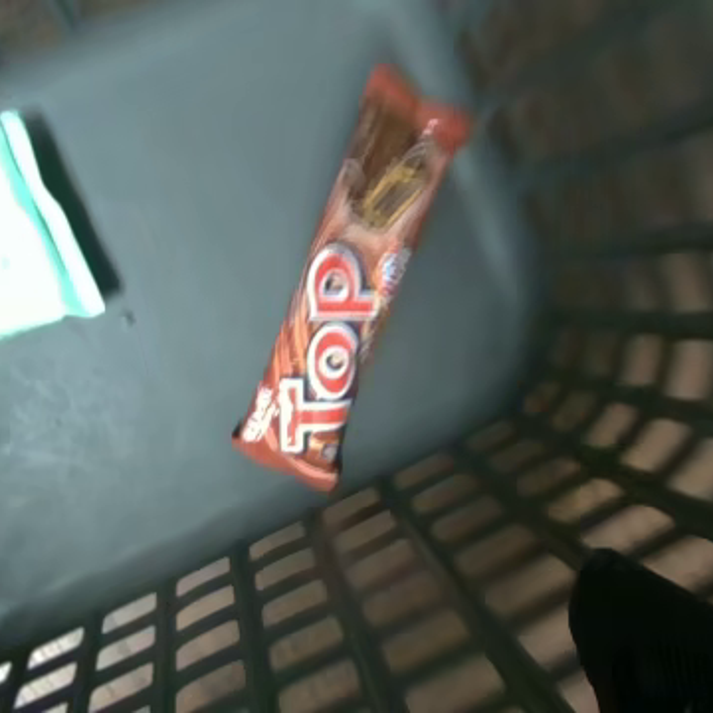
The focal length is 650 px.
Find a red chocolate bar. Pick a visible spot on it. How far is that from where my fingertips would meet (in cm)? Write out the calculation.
Where the fingertips would meet: at (261, 585), depth ~ 9.5 cm
Red chocolate bar: at (410, 135), depth ~ 27.9 cm
Ahead = object depth - fingertip depth = 27.9 - 9.5 = 18.4 cm
Right of the fingertips ~ 6.3 cm
Down from the fingertips ~ -13.0 cm
Total distance = sqrt(ahead**2 + right**2 + down**2) = sqrt(18.4**2 + 6.3**2 + (-13.0)**2) = 23.4 cm
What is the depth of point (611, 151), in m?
0.219
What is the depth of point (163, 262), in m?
0.286
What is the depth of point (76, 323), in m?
0.288
